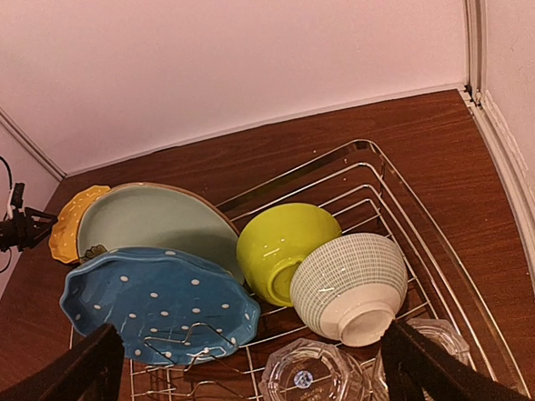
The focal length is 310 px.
If every pixel's x were replaced by width minus x, which side would the blue plate at (151, 292) land on, left or right?
right
Facing the lens head-on, would the dish rack at (354, 182) be off to your right or left?
left
